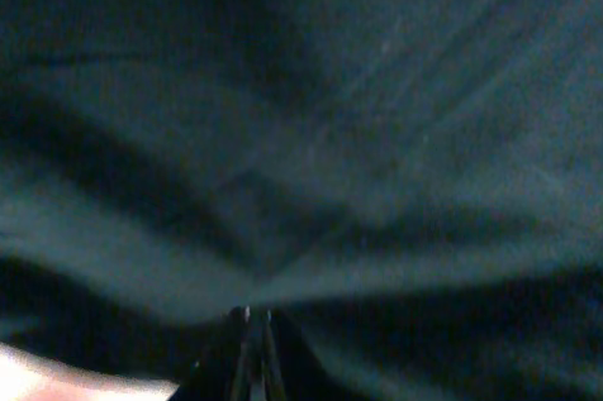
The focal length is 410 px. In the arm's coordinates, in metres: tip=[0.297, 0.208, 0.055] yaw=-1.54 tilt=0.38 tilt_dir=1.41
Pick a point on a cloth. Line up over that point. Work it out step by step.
Cloth: pixel (335, 135)
Spot straight below the gripper: (328, 205)
Gap right in the picture: about 0.001 m
Gap up in the picture: about 0.027 m
Picture right, in the arm's axes = (cos(yaw), sin(yaw)) = (cos(-1.54), sin(-1.54)) = (0.031, -1.000)
Picture up, in the arm's axes = (-sin(yaw), cos(yaw)) = (1.000, 0.031)
Move = gap right * picture right + gap up * picture up = 0.001 * (0.031, -1.000) + 0.027 * (1.000, 0.031) = (0.027, 0.000) m
New position = tip + move = (0.297, 0.208) + (0.027, 0.000) = (0.324, 0.208) m
Distance to move = sqrt(0.027^2 + 0.000^2) = 0.027 m
Lined up before the move (within 0.02 m)? 0.027 >= 0.02, so no
